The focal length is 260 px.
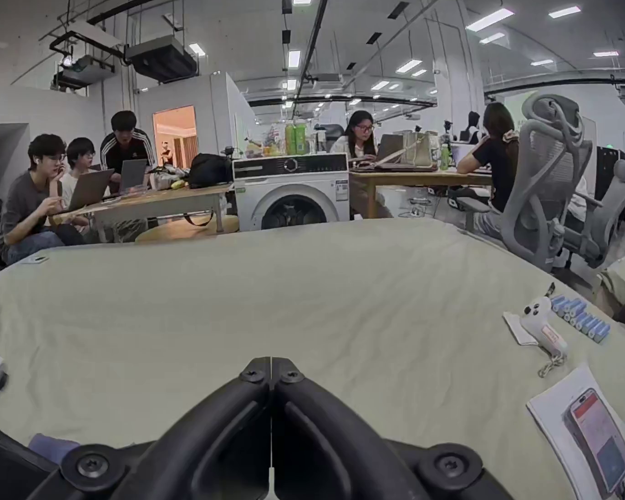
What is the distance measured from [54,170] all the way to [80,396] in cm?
149.3

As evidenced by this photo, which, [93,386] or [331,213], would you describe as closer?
[93,386]

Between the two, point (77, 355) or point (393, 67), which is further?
point (393, 67)

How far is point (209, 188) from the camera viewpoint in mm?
1094

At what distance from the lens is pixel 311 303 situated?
1.561 ft

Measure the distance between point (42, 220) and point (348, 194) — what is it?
1736 mm

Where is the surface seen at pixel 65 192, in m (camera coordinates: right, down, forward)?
(-1.698, -0.412, 1.199)

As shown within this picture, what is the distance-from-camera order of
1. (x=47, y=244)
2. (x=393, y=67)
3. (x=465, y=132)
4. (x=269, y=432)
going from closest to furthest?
(x=269, y=432) → (x=47, y=244) → (x=465, y=132) → (x=393, y=67)

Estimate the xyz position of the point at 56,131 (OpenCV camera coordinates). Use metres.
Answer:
(-4.803, -2.349, 2.886)

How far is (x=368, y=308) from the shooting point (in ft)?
1.486

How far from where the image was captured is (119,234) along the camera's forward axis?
1475mm

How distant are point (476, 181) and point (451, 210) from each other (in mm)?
2767

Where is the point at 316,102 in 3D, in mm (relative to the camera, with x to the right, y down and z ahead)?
(242, -4424, 7022)

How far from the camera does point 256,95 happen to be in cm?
679.9

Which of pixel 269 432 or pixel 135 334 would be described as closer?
pixel 269 432

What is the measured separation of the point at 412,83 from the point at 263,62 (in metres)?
4.511

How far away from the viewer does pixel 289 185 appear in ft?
4.119

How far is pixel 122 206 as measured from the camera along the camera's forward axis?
0.970 meters

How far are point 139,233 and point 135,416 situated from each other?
6.048 ft

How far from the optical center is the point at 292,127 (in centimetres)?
118.2

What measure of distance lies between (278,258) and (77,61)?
597.1 centimetres

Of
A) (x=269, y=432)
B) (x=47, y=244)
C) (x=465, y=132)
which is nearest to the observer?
(x=269, y=432)

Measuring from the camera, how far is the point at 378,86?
7.015m
